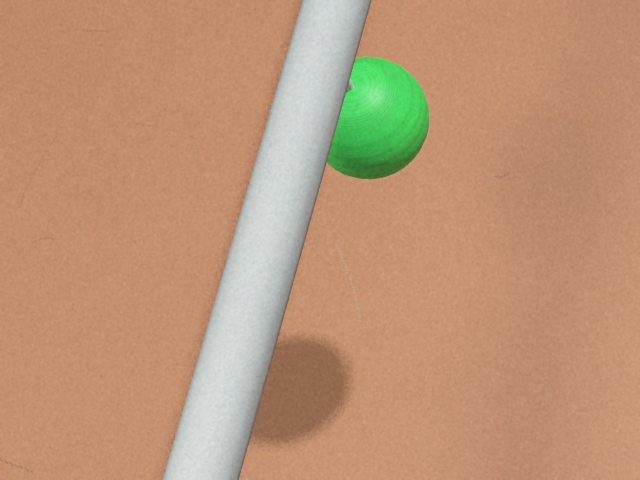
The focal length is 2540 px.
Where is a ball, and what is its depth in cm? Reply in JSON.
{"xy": [379, 121], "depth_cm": 80.5}
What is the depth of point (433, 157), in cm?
98.6
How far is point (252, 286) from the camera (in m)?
0.736
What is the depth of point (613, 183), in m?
0.958
